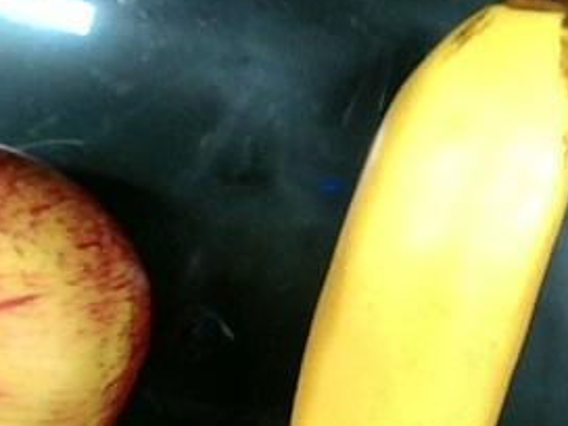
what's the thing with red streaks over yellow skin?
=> it looks like an apple.
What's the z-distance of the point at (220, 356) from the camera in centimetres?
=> 20.1 cm
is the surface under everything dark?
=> yes, it's dark
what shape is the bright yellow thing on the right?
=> it's long and slightly curved, narrowing toward the top.
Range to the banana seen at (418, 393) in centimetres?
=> 12.7 cm
